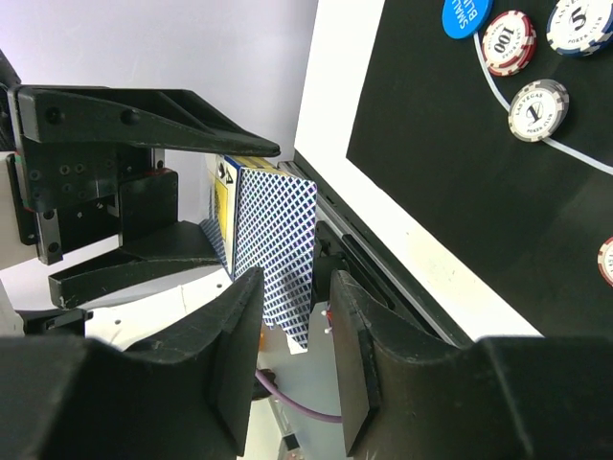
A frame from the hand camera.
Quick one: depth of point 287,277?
15.8 cm.

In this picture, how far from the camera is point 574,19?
23.5 cm.

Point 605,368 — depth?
3.3 cm.

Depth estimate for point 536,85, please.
26.6 cm.

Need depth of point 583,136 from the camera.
25.3 cm.

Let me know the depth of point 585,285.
26.1 cm.

